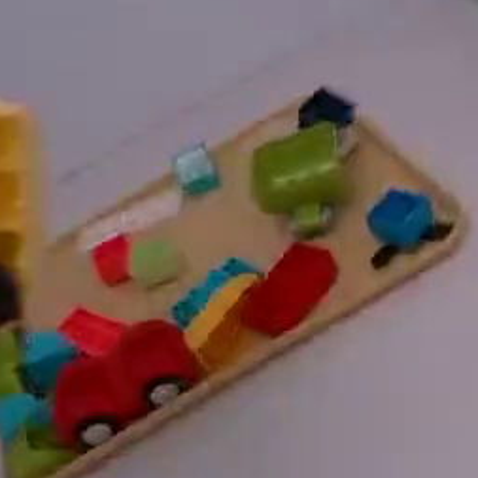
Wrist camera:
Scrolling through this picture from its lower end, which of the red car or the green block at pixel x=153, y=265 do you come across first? the red car
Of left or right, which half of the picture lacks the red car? right
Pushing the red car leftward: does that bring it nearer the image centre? no
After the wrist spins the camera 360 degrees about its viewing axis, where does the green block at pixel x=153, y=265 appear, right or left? left
